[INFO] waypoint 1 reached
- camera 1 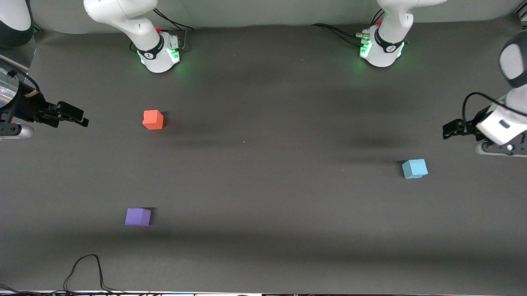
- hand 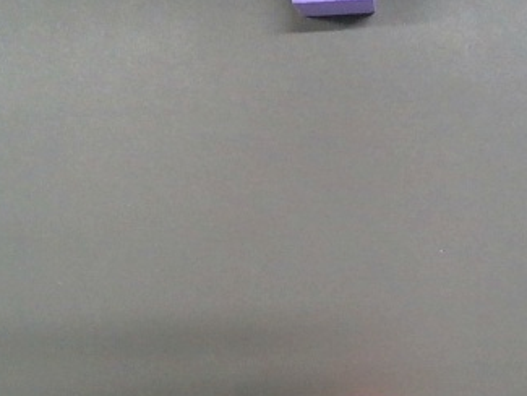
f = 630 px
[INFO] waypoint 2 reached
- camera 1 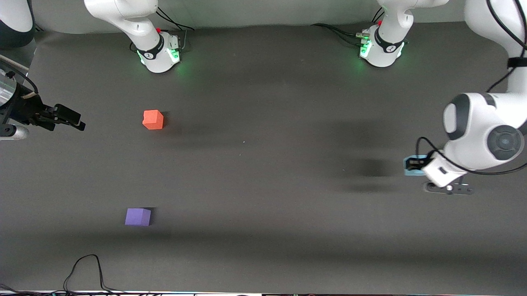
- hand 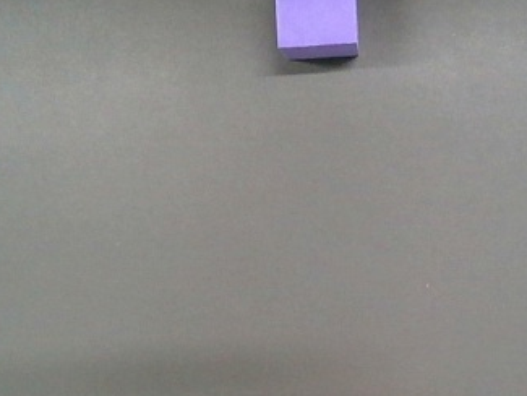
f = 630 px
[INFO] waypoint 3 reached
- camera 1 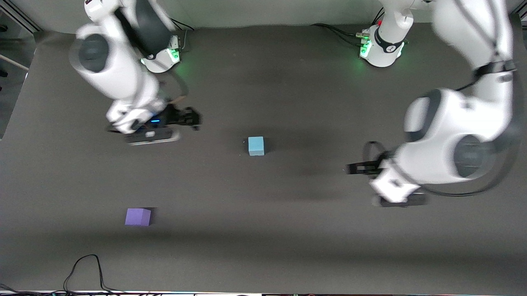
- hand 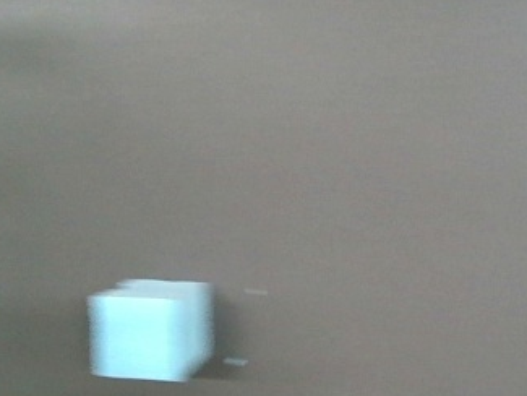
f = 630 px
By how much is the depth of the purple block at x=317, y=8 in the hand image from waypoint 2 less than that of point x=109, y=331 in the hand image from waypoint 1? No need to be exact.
11 cm
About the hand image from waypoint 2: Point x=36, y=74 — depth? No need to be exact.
60 cm
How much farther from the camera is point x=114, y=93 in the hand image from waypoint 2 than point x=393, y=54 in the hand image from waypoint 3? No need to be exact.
13 cm
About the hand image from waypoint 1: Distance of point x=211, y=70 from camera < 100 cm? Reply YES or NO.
YES
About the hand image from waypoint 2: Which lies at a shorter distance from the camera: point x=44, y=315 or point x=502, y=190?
point x=502, y=190
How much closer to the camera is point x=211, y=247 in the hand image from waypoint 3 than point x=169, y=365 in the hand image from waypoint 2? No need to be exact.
10 cm
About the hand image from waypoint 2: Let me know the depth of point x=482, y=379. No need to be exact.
54 cm
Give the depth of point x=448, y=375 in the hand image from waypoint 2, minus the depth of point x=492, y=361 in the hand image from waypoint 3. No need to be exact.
9 cm
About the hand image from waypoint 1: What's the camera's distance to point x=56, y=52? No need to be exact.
59 cm
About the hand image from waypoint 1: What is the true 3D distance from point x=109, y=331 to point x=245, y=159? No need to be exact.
21 cm
